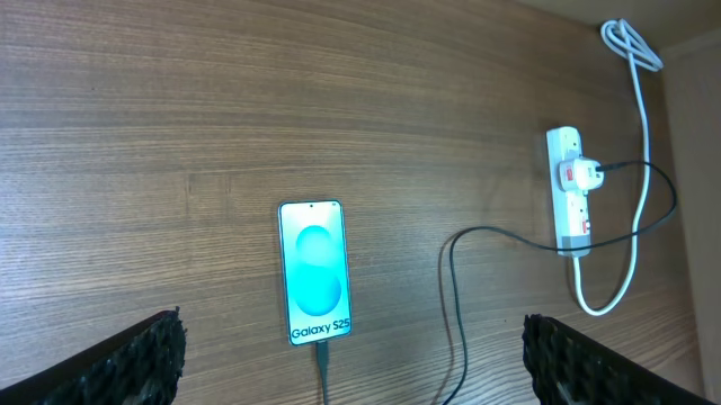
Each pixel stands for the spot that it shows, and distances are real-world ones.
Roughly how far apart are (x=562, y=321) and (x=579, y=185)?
214mm

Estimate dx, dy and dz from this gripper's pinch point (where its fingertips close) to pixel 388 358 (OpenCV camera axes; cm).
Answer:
(3.2, 14.5, 32.6)

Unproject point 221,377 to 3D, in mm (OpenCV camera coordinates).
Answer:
(-131, 163, 339)

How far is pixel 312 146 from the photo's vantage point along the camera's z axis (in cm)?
40.5

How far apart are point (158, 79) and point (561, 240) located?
23.00 inches

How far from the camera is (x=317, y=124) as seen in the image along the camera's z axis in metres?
0.410

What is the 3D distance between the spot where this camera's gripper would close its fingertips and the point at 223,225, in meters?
0.291

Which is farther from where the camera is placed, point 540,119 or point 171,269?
point 540,119

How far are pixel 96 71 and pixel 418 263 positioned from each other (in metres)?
0.384

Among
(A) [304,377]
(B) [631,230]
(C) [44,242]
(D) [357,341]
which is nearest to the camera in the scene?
(C) [44,242]

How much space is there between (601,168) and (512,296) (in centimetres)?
25.0

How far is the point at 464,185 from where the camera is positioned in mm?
502

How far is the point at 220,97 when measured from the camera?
365mm

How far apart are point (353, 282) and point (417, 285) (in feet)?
0.290

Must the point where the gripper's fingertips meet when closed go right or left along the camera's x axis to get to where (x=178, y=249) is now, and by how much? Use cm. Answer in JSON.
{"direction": "left", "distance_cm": 16.7}

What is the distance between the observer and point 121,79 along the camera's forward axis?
12.85 inches

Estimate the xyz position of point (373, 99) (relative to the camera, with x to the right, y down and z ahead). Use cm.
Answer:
(1.5, -12.8, 44.8)

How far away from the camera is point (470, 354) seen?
0.477 metres

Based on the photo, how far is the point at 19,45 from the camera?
0.296 m

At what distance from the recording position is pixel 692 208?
0.764 meters

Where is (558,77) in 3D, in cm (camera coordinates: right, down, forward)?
(34.1, -22.0, 62.7)

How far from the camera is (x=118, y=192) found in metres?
0.317

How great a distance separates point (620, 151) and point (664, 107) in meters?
0.222

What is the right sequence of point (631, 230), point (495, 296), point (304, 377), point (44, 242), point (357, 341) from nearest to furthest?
point (44, 242) → point (304, 377) → point (357, 341) → point (495, 296) → point (631, 230)

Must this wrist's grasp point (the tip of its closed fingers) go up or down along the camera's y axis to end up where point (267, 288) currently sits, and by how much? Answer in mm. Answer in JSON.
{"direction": "down", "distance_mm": 52}

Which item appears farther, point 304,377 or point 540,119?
point 540,119

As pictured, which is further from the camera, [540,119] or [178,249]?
[540,119]
